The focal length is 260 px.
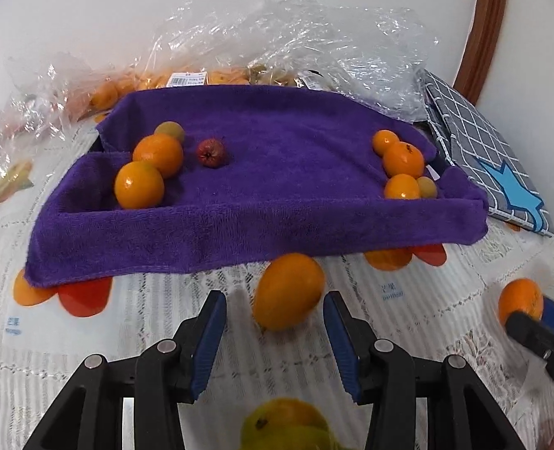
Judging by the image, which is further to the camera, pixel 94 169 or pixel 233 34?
pixel 233 34

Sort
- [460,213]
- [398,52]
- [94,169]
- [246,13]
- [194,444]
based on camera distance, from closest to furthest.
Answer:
[194,444]
[94,169]
[460,213]
[398,52]
[246,13]

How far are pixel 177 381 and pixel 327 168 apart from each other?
201 millimetres

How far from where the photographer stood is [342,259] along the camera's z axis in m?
0.16

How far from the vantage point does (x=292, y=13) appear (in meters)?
0.30

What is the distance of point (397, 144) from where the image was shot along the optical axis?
215mm

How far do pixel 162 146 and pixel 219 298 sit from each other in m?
0.12

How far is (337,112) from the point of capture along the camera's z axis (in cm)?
29.2

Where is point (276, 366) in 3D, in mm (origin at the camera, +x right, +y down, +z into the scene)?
(0, 68, 111)

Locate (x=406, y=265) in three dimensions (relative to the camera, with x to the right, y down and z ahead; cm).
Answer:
(9.3, 2.9, 16.5)

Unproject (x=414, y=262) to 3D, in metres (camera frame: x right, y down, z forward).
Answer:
(0.102, 0.027, 0.169)

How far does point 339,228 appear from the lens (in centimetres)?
14.8

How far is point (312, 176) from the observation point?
21.0cm

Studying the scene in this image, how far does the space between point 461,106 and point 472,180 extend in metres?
0.23

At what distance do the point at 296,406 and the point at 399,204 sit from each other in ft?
0.43

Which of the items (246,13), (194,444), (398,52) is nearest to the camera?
(194,444)

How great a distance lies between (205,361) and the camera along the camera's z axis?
0.262 ft

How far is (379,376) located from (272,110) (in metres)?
0.28

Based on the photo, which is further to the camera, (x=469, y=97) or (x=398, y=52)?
(x=469, y=97)

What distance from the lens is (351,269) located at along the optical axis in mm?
157

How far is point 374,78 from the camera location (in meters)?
0.30

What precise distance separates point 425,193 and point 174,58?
36.6cm

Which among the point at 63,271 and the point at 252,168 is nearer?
the point at 63,271
